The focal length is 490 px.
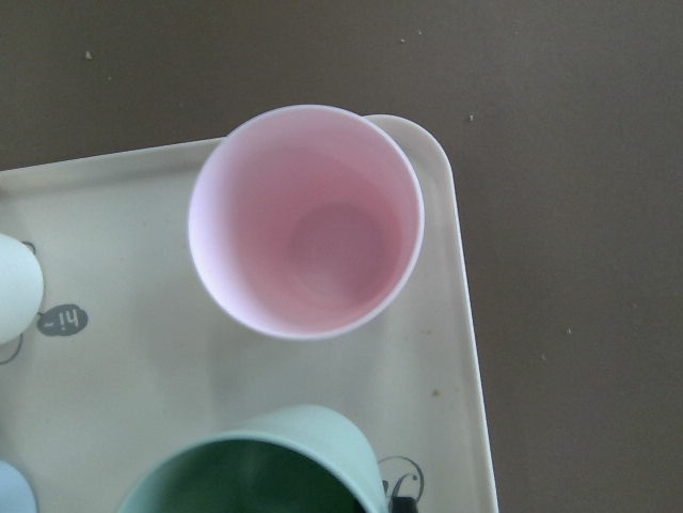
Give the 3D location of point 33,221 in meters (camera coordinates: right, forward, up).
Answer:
(-0.164, 0.262, 0.018)

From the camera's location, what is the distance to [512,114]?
238mm

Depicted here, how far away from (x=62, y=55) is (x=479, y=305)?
0.854 ft

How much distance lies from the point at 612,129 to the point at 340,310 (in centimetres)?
15.3

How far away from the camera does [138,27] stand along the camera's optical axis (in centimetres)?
26.9

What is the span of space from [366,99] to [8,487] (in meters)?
0.262

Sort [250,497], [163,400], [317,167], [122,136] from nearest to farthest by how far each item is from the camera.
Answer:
[317,167], [250,497], [163,400], [122,136]

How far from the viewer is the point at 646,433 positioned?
215mm

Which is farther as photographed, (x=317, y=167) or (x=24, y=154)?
(x=24, y=154)

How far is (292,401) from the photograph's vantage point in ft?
0.768

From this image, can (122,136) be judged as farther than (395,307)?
Yes

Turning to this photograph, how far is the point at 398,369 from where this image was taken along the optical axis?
22.9 centimetres

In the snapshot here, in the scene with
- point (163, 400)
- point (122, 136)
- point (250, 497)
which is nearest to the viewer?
point (250, 497)

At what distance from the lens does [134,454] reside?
24.0 centimetres

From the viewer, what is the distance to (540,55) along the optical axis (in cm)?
24.0

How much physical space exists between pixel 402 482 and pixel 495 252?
11.3 centimetres

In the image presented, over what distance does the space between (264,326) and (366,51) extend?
0.163m

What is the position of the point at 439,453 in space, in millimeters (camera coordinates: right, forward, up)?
(43, 223, -90)

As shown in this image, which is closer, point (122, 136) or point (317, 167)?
point (317, 167)

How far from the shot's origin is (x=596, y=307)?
0.733ft

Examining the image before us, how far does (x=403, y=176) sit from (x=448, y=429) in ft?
0.395

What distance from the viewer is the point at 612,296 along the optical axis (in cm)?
22.3

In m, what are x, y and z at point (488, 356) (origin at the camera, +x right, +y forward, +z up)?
(0.067, 0.227, -0.047)
